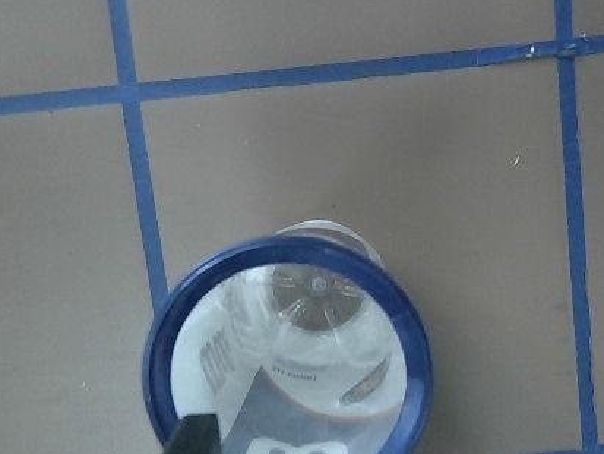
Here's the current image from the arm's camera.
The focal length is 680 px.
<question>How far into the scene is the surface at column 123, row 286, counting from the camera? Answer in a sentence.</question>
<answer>The distance from the camera to the surface at column 123, row 286 is 40.2 cm.</answer>
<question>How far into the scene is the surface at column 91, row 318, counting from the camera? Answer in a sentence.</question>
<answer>The distance from the camera to the surface at column 91, row 318 is 40.4 cm.</answer>
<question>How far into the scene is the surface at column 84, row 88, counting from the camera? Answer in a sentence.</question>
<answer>The distance from the camera to the surface at column 84, row 88 is 39.7 cm.</answer>
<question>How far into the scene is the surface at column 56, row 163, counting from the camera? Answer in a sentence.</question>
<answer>The distance from the camera to the surface at column 56, row 163 is 40.0 cm.</answer>
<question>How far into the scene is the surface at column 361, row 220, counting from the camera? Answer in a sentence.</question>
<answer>The distance from the camera to the surface at column 361, row 220 is 39.1 cm.</answer>
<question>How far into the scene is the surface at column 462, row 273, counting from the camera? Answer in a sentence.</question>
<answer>The distance from the camera to the surface at column 462, row 273 is 38.8 cm.</answer>
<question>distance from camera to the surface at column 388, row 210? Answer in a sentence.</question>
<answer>From the lens, the surface at column 388, row 210 is about 38.9 cm away.</answer>
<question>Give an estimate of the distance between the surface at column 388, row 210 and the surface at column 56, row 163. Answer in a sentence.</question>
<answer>Going straight from the surface at column 388, row 210 to the surface at column 56, row 163 covers 18.7 cm.</answer>
